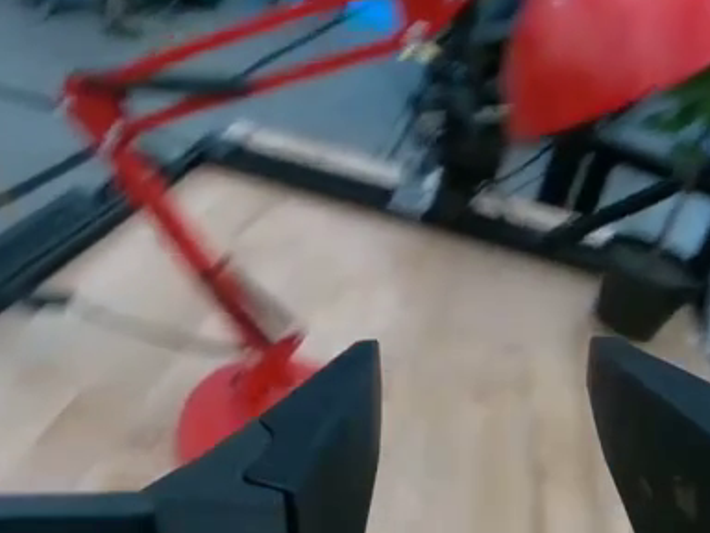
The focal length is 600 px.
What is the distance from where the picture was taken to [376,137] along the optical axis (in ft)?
10.206

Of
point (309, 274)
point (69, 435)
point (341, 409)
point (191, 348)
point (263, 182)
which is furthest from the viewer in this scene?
point (263, 182)

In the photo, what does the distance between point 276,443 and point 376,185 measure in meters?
0.840

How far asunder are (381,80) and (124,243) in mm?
3599

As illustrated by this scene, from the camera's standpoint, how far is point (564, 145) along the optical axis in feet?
4.099

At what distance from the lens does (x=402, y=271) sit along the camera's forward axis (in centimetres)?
74.0

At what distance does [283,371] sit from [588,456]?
29.3cm

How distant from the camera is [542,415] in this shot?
0.568m

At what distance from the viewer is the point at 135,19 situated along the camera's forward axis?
14.168 feet

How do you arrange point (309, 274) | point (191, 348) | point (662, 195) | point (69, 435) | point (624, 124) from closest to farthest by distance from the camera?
point (69, 435) < point (191, 348) < point (309, 274) < point (662, 195) < point (624, 124)

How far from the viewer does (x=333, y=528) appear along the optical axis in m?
0.074

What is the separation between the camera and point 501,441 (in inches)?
20.93

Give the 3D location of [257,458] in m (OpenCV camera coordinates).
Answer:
(-0.010, 0.021, 0.067)

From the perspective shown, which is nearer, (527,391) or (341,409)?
(341,409)

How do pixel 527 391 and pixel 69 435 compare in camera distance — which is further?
pixel 527 391

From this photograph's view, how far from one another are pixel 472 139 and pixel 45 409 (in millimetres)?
432

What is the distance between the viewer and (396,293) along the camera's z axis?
70.0 centimetres

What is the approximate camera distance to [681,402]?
0.240 ft

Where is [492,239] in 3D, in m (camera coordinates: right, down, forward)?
(0.195, -0.038, 0.826)

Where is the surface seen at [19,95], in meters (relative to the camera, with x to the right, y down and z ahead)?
(-1.555, -0.803, 2.966)

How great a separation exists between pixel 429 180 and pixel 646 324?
0.392 meters

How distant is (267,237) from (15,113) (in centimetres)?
256.0
